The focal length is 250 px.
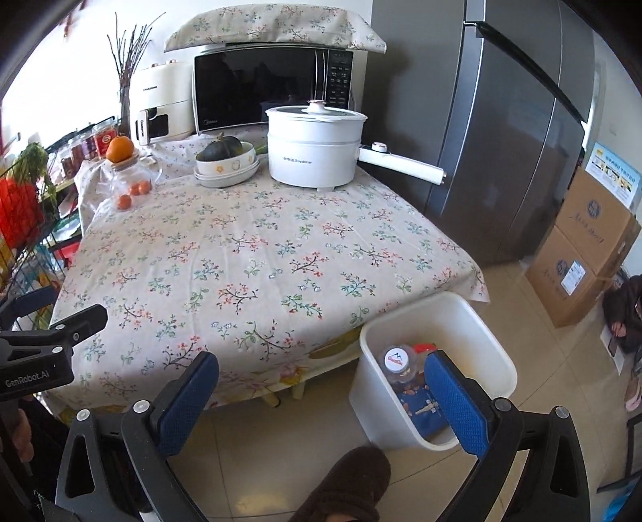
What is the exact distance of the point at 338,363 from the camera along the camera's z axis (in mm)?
401

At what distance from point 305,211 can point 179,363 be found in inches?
13.88

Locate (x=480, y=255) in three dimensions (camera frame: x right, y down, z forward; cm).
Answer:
(58.9, -9.8, 78.4)

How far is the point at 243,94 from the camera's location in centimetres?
50.9

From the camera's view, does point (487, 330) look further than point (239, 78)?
No

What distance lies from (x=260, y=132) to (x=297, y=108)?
17.4 centimetres

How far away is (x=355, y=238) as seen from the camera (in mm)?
415

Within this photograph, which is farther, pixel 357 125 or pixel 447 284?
pixel 357 125

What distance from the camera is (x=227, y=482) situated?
1.171 ft

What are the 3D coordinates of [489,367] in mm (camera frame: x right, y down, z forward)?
(293, 150, 343)

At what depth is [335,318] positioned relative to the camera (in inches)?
11.71

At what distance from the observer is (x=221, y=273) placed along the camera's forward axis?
339mm

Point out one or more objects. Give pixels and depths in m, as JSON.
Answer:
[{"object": "white bin", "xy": [480, 321], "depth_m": 0.364}, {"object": "bottle", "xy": [395, 363], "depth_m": 0.293}]

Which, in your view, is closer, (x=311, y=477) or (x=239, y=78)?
(x=311, y=477)

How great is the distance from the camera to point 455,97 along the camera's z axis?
40.2 centimetres

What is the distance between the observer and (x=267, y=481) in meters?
0.373

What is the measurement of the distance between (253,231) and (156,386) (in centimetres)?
29.1

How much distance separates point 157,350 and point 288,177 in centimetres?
43.6
